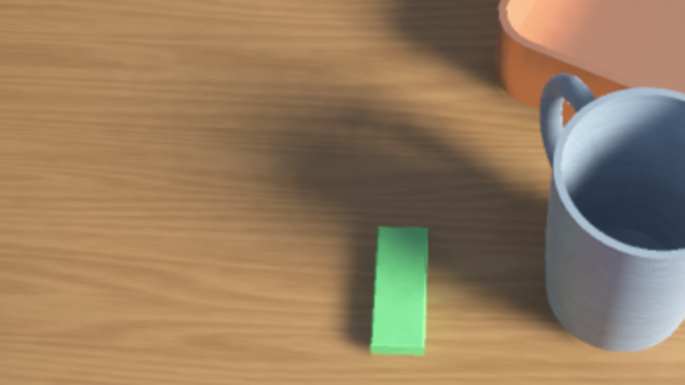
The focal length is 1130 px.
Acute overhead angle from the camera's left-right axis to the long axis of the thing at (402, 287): 86 degrees
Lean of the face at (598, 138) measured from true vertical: 2 degrees
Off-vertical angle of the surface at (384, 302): 89 degrees
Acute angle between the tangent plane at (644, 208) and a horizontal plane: 85 degrees
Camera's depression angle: 59 degrees
